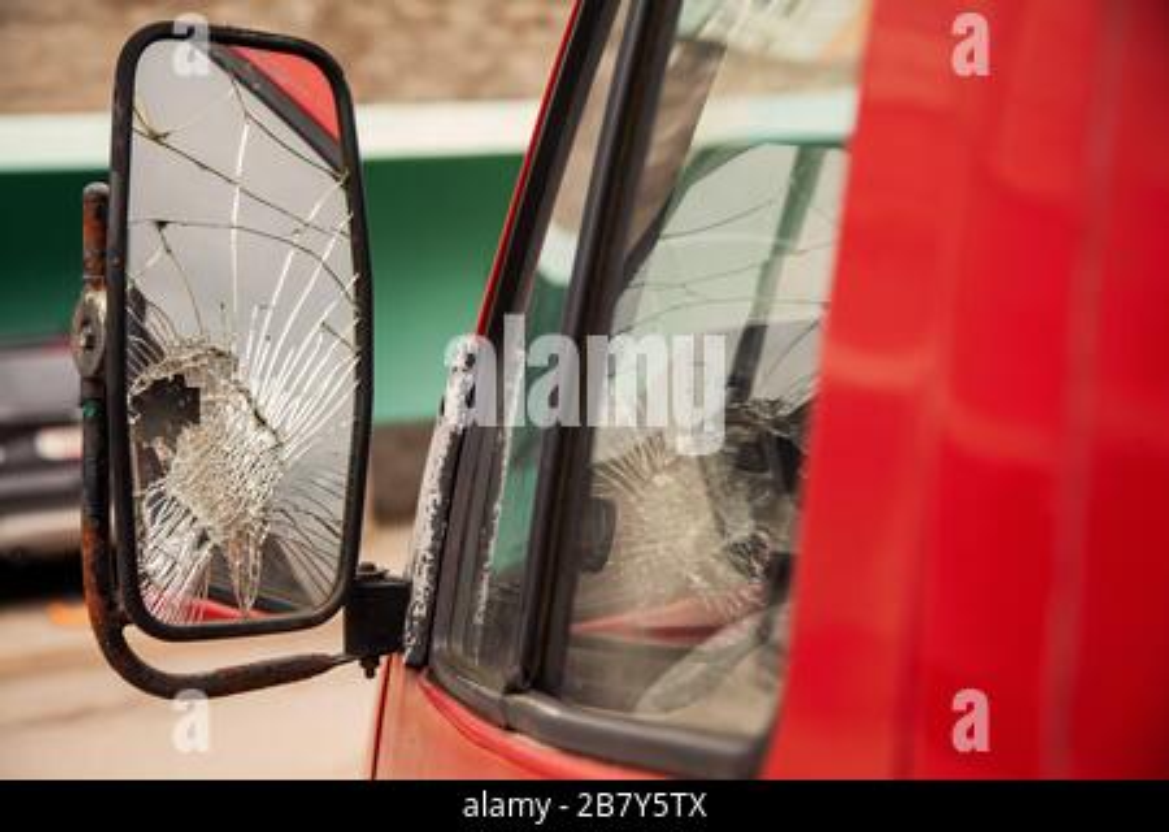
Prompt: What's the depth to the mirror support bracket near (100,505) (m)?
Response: 1.39

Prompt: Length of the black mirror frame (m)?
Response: 0.36

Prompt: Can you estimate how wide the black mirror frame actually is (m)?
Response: 0.15

